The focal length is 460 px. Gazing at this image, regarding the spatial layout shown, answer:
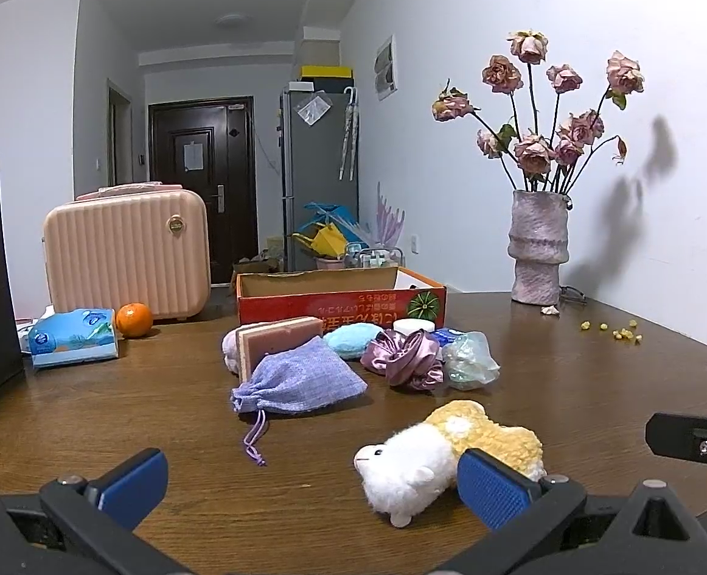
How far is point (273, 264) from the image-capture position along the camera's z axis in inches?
182.41

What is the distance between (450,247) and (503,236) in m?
0.442

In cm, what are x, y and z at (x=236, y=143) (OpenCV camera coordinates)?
(-129.5, -166.3, 489.2)

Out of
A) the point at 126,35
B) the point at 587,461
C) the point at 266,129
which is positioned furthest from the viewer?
the point at 266,129

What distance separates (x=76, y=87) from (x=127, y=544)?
336.4cm

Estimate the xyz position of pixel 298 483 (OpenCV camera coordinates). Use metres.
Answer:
(-0.042, 0.153, 0.331)

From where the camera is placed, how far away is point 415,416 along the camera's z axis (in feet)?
1.476

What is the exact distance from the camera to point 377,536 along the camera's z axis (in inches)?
10.72

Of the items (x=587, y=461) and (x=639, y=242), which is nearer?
(x=587, y=461)

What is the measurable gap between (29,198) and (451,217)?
2.654 meters

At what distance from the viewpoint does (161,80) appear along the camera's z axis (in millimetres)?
4481

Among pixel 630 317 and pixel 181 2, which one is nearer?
pixel 630 317

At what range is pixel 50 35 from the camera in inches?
89.33

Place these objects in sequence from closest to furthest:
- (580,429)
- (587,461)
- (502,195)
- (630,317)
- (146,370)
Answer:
1. (587,461)
2. (580,429)
3. (146,370)
4. (630,317)
5. (502,195)

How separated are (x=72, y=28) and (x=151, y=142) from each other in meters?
2.369

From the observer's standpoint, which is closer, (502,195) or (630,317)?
(630,317)

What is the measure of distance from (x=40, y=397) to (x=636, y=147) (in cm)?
118.4

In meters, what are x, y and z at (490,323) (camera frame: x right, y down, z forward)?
(0.246, 0.059, 0.788)

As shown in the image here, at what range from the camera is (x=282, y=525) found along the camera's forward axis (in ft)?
0.920

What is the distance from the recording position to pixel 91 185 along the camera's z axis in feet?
9.600

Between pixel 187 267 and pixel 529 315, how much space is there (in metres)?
0.649

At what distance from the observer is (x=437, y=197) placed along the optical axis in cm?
202.0

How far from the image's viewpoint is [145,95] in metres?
4.479
